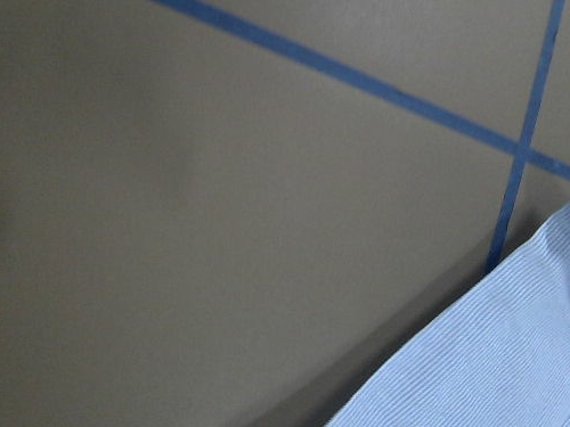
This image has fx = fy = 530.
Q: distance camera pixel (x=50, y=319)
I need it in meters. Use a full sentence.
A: Seen from the camera, pixel (x=50, y=319) lies at a depth of 0.218 m.
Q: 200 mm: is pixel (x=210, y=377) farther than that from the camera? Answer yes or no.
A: yes
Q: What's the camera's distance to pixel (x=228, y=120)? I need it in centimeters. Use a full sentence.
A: The camera is separated from pixel (x=228, y=120) by 24.1 cm.
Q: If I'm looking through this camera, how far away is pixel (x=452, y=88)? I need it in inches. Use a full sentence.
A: From where the picture was taken, pixel (x=452, y=88) is about 11.0 in away.
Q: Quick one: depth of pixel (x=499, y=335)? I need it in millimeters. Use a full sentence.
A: The depth of pixel (x=499, y=335) is 287 mm.
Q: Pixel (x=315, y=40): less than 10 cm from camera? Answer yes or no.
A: no
